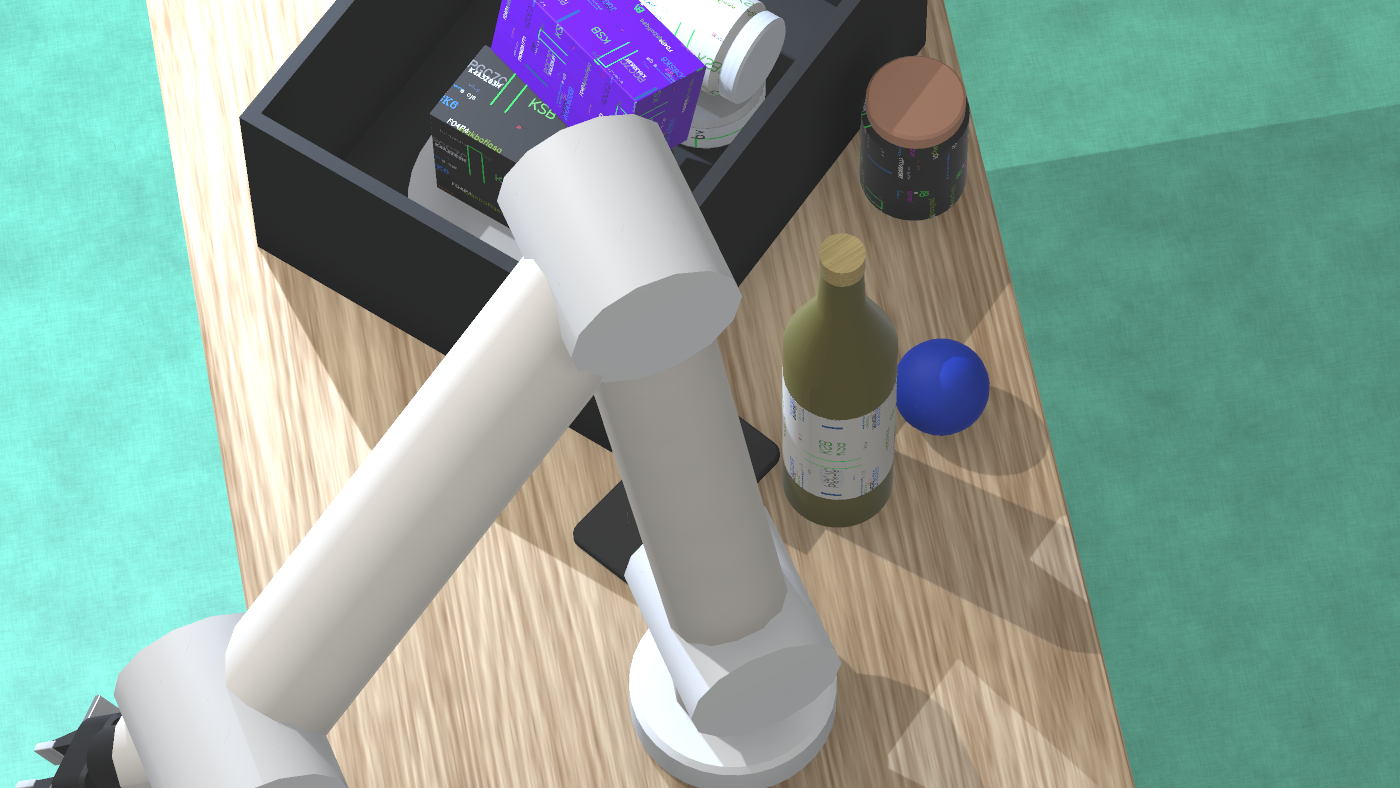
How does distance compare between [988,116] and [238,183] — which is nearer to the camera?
[238,183]

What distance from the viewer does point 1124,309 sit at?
5.014 m

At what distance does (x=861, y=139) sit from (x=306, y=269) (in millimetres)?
398

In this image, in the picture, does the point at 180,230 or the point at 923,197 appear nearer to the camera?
the point at 923,197

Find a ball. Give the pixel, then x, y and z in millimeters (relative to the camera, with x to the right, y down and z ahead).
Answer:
[941,387], at (164, -4, 4070)

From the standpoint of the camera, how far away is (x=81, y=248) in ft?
16.580

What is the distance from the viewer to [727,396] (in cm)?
361.4

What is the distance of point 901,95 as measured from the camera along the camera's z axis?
4.130m

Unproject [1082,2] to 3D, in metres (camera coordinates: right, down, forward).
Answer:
(0.330, -0.338, 5.165)

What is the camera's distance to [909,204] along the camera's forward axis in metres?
4.183

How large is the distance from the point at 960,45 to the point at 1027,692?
1.227 m

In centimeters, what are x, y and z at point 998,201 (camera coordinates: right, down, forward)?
(25.2, -16.3, 506.7)

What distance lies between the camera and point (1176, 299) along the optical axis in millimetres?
5018

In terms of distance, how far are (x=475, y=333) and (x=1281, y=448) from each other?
161.8 cm

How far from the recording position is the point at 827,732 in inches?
157.39

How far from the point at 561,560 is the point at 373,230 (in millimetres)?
258

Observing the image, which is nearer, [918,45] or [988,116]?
[918,45]

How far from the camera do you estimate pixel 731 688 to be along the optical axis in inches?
152.25

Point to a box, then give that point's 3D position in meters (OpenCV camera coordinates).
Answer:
(601,61), at (-0.067, -0.225, 4.047)
